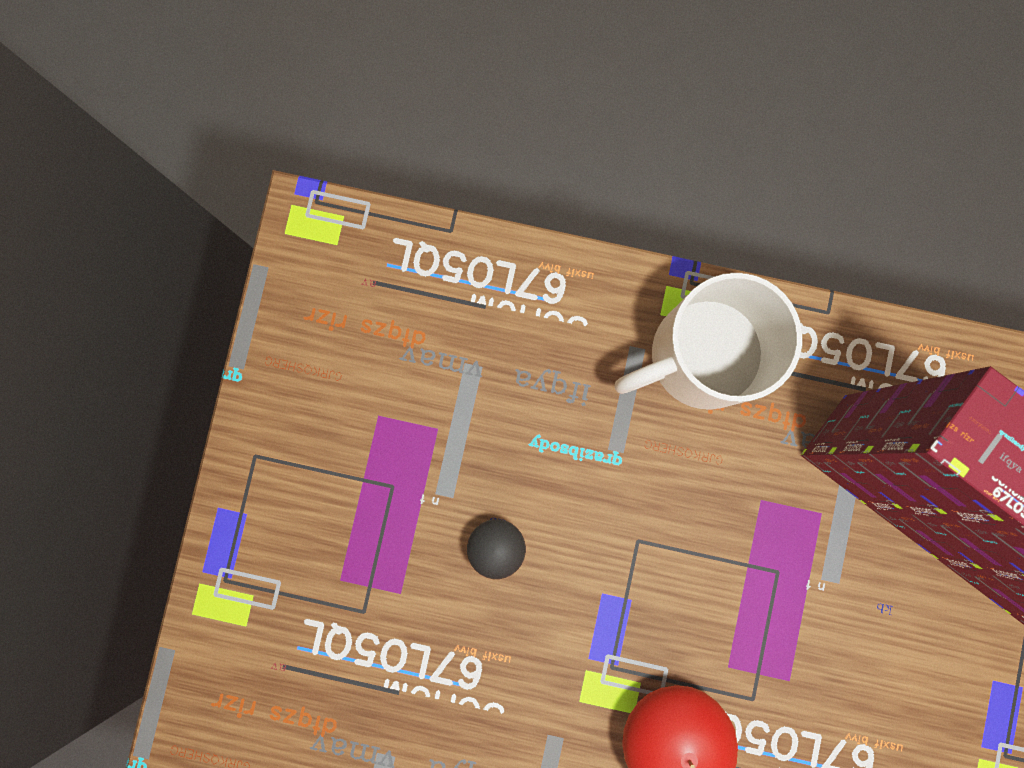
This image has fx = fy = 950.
direct distance the ball at pixel (496,549)–the mug at pixel (723,344): 0.21 m
the mug at pixel (723,344) distance to camera: 0.66 m
Distance (pixel (721,255), pixel (994,577)): 0.88 m
